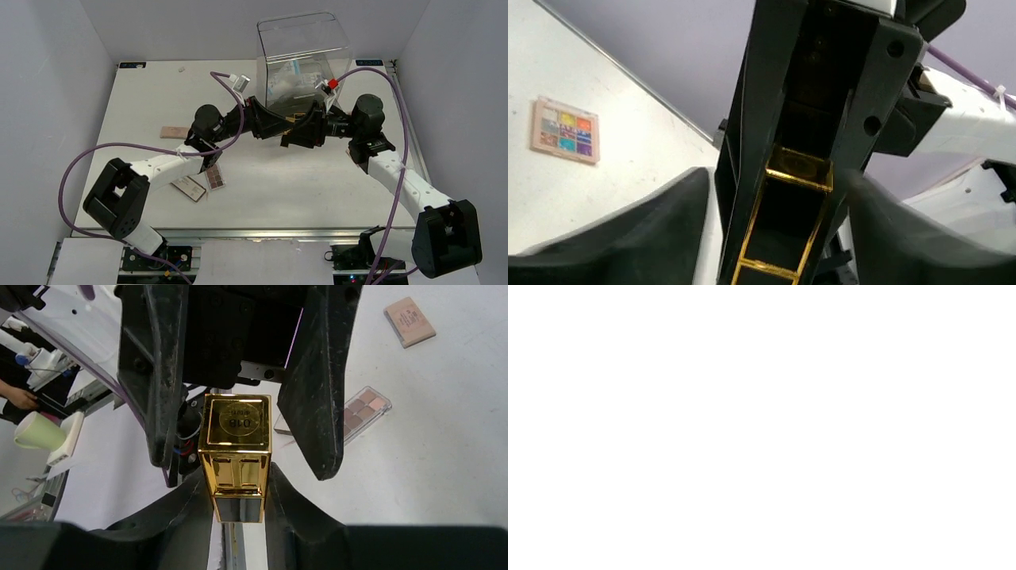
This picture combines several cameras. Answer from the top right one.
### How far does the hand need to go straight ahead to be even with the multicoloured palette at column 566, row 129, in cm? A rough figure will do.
21

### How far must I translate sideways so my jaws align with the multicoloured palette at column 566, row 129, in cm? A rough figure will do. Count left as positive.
25

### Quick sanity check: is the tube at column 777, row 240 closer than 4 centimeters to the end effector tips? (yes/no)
yes

